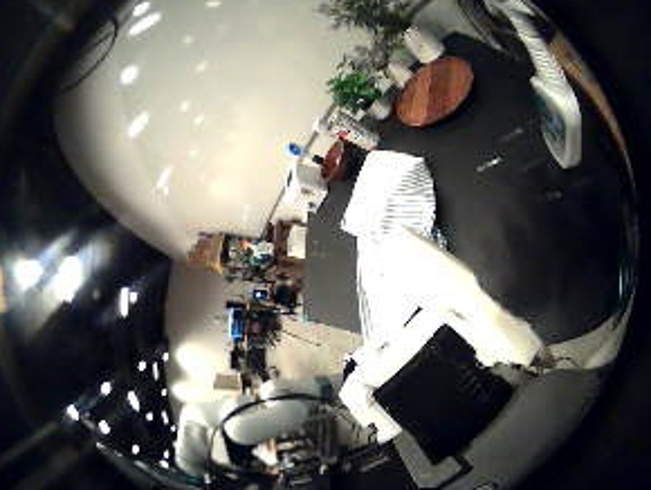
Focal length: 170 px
**Question:** which of the surface at (185, 160) and the surface at (212, 246) does the camera see from farther away
**Answer:** The surface at (212, 246).

**Question:** The surface at (198, 259) is how far from the camera in meters?
**Answer:** 2.05 m.

**Question:** The surface at (203, 273) is how far from the camera in meters?
**Answer:** 4.76 m.

**Question:** If I'm looking through this camera, how far away is the surface at (308, 257) in meters?
**Answer:** 0.93 m.

**Question:** How far is the surface at (261, 221) from where the picture was taken in meters?
**Answer:** 1.94 m.

**Question:** Under 0.6 m from the camera, the surface at (221, 165)? Answer yes or no.
**Answer:** No.

